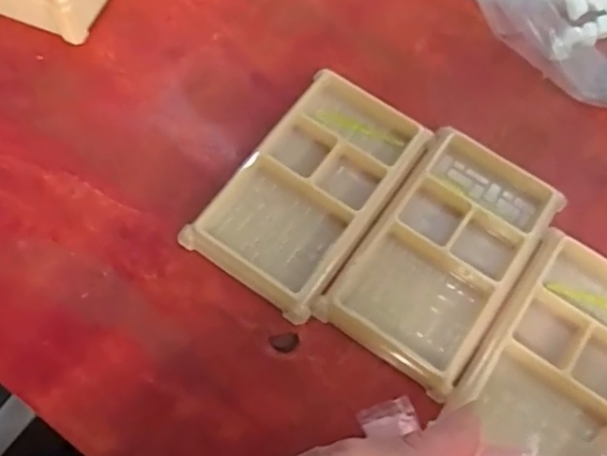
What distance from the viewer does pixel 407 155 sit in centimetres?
35.9

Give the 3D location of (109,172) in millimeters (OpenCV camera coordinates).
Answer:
(-110, -31, 357)

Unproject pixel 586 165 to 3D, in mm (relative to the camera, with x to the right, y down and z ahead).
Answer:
(168, -37, 375)

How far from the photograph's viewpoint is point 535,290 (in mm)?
329

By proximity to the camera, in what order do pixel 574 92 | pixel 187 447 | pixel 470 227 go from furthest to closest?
pixel 574 92 > pixel 470 227 > pixel 187 447

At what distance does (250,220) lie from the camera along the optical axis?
1.137ft

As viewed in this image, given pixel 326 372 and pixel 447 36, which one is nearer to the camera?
pixel 326 372

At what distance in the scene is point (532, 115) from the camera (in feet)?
1.275

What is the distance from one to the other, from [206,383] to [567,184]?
0.234m

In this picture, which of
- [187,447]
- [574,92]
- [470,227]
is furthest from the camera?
[574,92]

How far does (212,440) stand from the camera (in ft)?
0.995

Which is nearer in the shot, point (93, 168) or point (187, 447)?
point (187, 447)

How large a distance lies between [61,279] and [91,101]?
112mm

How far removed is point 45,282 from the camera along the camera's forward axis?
32.7 cm

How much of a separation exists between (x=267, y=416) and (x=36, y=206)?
0.555 ft

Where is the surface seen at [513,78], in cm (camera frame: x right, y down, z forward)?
(13.1, -9.3, 39.5)

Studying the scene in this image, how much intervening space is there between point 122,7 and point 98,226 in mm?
153

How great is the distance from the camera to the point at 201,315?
325 mm

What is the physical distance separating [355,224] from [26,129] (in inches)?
7.80

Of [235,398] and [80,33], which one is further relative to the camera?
[80,33]

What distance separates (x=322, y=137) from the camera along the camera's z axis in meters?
0.367

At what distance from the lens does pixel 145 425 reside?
303mm

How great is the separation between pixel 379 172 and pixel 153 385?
0.542 ft
